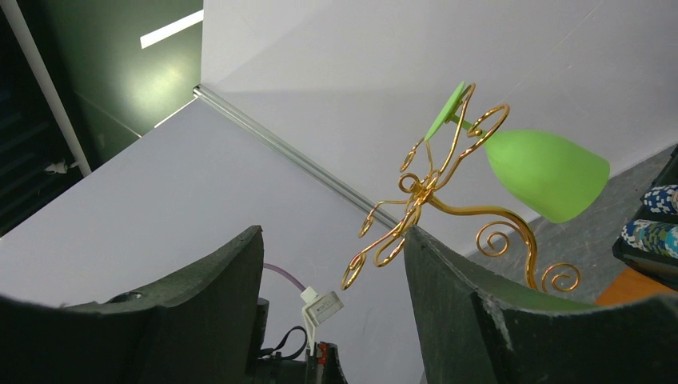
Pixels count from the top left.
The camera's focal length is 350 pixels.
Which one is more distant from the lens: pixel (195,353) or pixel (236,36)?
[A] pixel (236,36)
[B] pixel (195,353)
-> [A]
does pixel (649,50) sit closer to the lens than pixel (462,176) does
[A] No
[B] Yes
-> [B]
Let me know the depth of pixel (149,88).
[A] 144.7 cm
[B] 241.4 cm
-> [A]
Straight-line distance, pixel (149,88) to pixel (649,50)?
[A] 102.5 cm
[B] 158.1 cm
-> [B]
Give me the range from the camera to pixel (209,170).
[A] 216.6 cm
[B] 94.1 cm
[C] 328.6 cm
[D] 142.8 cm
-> [B]
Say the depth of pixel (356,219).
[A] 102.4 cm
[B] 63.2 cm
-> [A]
